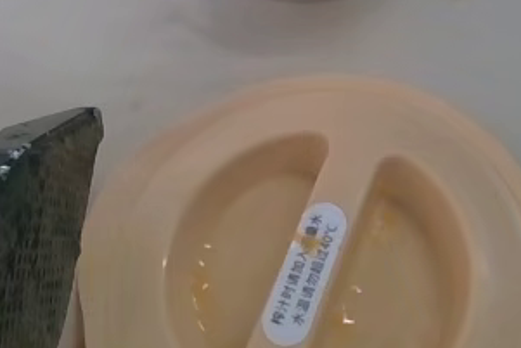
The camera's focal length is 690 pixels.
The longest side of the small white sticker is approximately 4 centimetres.
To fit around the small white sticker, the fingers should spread 1 centimetre.
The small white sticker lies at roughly 17 centimetres from the camera.
